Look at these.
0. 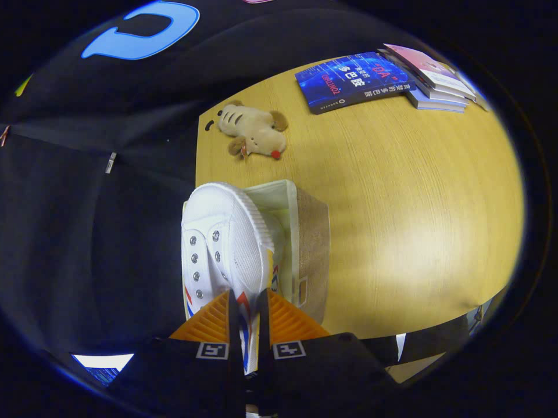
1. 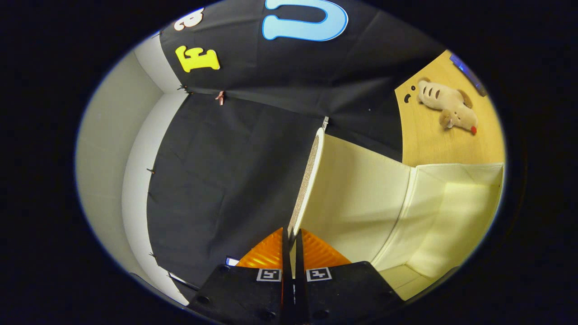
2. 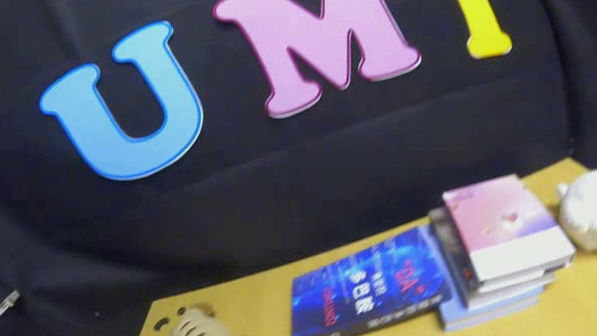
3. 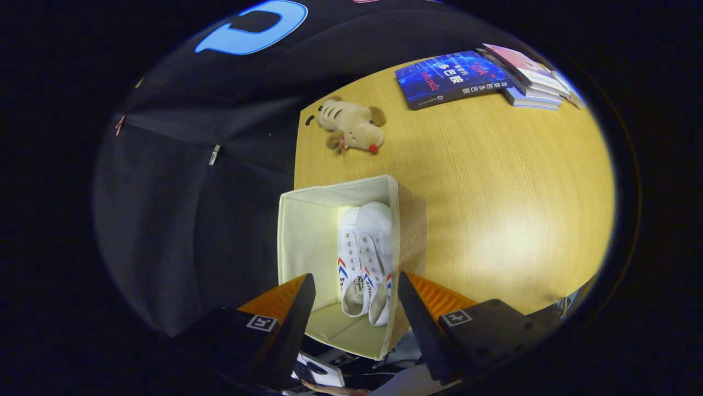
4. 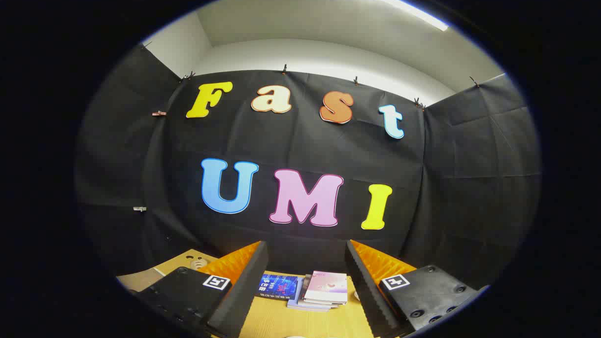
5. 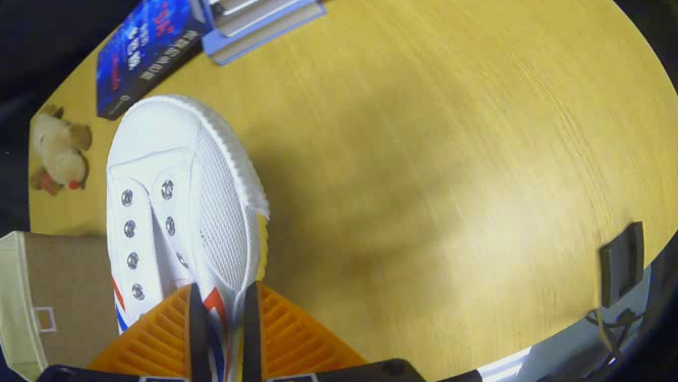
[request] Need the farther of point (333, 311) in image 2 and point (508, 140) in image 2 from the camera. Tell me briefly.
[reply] It would be point (508, 140) in image 2.
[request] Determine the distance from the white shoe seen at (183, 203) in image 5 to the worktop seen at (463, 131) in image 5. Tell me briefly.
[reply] 25.8 centimetres
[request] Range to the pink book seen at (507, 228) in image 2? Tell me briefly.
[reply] It's 46.0 centimetres away.
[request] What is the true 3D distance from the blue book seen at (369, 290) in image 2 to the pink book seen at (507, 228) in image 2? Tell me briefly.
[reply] 25.8 centimetres
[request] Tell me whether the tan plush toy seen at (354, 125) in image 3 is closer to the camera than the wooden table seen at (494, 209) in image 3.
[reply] No.
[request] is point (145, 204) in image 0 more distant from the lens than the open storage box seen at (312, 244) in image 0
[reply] Yes.
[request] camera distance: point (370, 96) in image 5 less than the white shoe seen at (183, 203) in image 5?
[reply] No.
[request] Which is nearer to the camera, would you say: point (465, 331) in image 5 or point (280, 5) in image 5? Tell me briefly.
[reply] The closer one is point (465, 331) in image 5.
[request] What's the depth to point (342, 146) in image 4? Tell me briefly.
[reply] Close to 85.0 centimetres.
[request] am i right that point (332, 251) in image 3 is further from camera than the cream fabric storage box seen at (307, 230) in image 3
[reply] Yes.
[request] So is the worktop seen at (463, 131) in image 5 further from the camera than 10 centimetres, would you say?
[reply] Yes.
